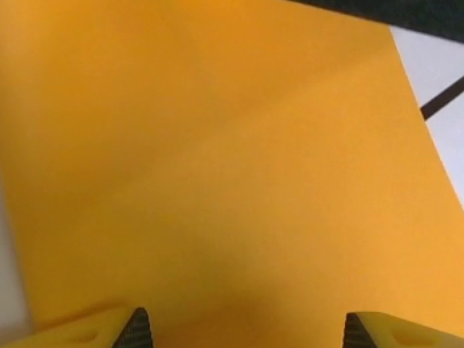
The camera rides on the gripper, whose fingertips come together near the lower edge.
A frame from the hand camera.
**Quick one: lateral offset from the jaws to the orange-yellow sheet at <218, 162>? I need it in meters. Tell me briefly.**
About 0.005 meters left, I think.

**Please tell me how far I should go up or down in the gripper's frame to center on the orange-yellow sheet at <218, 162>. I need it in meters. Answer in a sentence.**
That's 0.022 meters up, gripper frame.

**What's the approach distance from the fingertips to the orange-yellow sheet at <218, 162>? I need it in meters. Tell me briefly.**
0.024 meters in the pointing direction.

